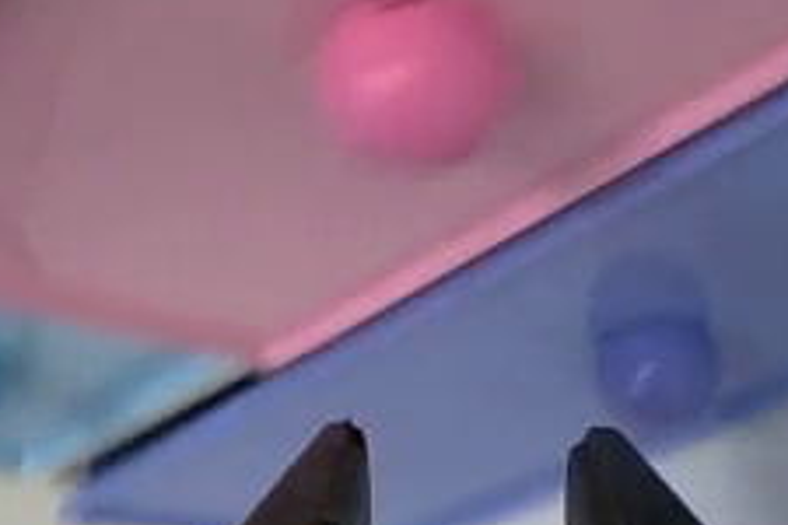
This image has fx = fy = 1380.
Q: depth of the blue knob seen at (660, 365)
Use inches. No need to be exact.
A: about 8 inches
